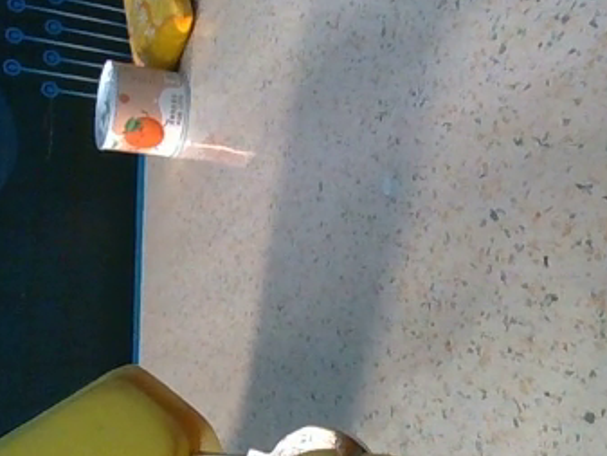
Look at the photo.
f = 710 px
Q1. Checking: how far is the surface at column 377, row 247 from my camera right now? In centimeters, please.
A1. 30.6 cm

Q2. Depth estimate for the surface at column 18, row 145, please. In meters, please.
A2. 0.757 m

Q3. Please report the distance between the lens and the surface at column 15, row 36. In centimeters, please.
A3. 77.6 cm

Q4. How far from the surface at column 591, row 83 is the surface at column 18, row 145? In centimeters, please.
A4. 67.5 cm

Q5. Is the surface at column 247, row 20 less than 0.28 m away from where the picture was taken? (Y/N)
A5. N

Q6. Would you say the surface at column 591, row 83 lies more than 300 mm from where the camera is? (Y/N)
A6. N

